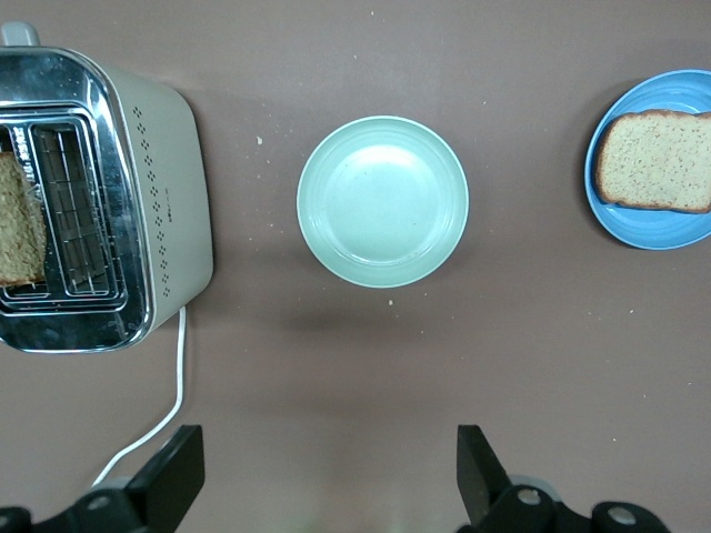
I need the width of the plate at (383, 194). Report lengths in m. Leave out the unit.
0.199
